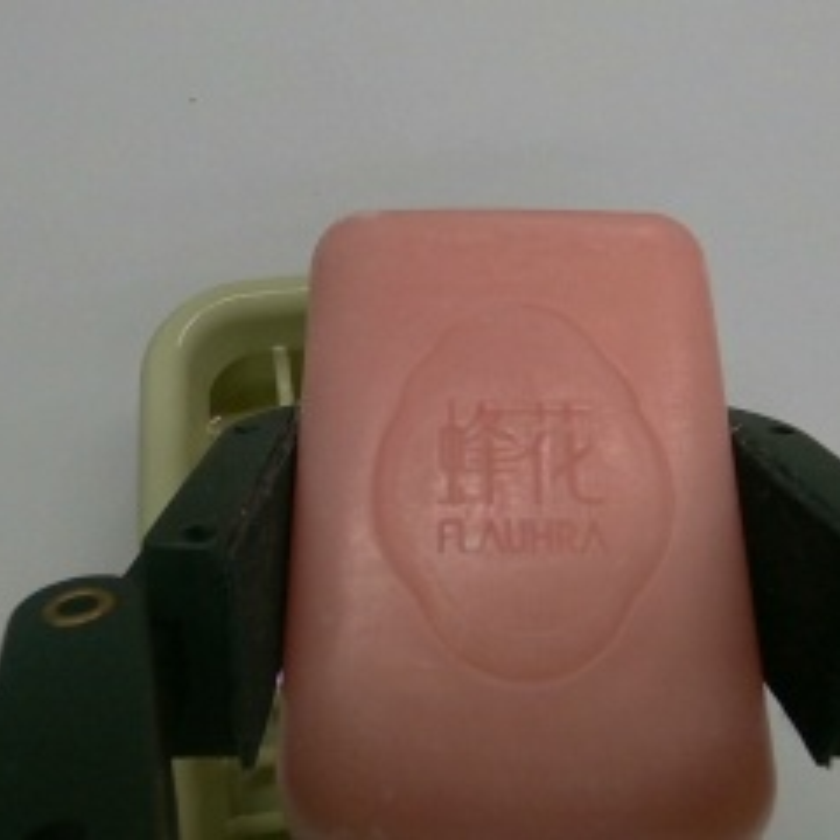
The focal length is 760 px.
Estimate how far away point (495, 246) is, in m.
0.090
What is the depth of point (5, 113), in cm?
20.8
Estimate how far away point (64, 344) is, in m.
0.176
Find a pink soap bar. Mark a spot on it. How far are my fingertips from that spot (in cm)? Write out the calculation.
Where the fingertips would meet: pixel (488, 470), depth ≈ 11.4 cm
Pink soap bar: pixel (523, 684), depth ≈ 7.4 cm
Forward = object depth - fingertip depth = 7.4 - 11.4 = -4.0 cm
Right of the fingertips ≈ 0.0 cm
Down from the fingertips ≈ 1.8 cm
Straight-line distance = √(forward² + right² + down²) = √((-4.0)² + 0.0² + 1.8²) = 4.4 cm
